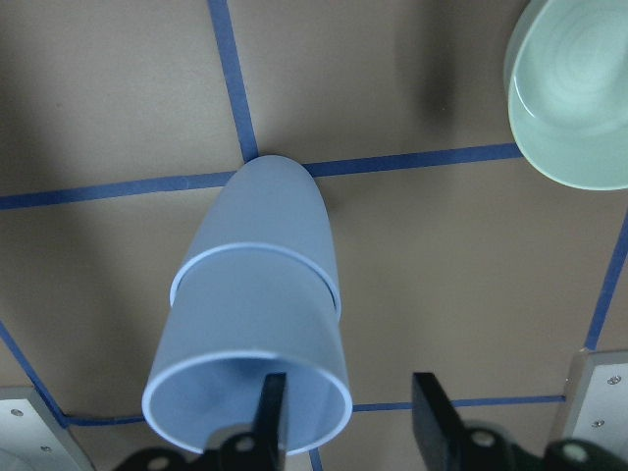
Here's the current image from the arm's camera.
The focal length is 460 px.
The mint green bowl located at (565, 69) — left of the gripper or not? True or false?
Answer: False
After going 5 centimeters forward, am I still short of the mint green bowl? True or false?
Answer: True
As viewed from the wrist camera, by how much is the mint green bowl above or below the gripper's line?
Answer: 13.7 centimeters up
